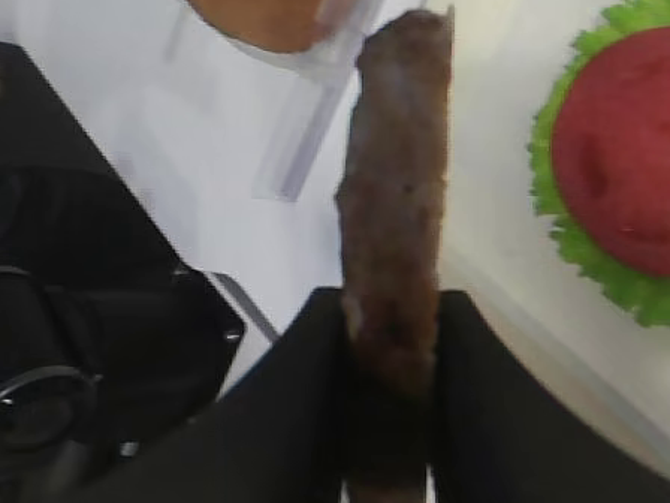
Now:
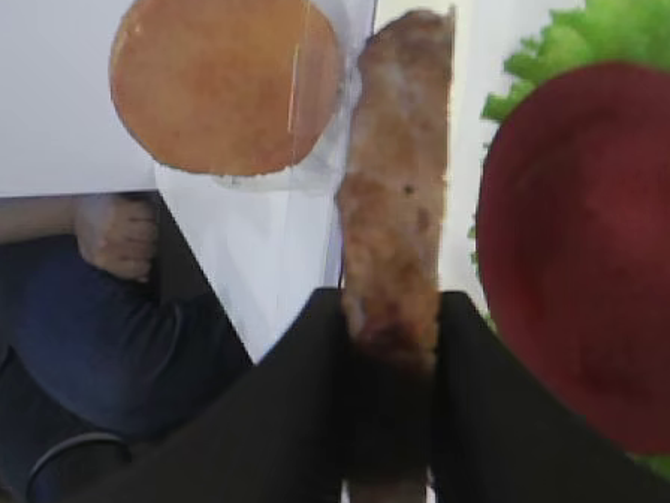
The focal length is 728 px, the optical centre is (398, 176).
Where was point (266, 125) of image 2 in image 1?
[295, 8]
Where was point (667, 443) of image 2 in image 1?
out of view
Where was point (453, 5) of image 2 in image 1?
out of view
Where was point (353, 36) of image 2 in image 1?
out of view
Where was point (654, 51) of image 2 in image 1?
out of view
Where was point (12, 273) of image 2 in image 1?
out of view
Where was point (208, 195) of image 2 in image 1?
[116, 61]
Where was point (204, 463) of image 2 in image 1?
on the gripper
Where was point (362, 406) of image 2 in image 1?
on the gripper
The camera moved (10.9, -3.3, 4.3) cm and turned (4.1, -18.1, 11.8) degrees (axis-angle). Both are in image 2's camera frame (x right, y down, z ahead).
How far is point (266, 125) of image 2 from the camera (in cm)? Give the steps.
Match in image 1: (295, 8)
Lens distortion: small
With the camera's turn undone = (295, 8) rotated by (-4.1, 18.1, -11.8) degrees = (499, 63)
Disparity in x = 499 - 266 = 233 px
Pixels from centre = 499 - 398 = 101 px
Depth = (focal length * move right - pixels from centre * move ahead) / disparity = (728 * 10.9 - 101 * 4.3) / 233 = (7935.2 - 434.3) / 233 = 7500.9 / 233 = 32.2 cm
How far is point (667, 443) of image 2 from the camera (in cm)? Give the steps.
Match in image 1: out of view, so can't triangulate
Depth by eye ≈ 14.3 cm
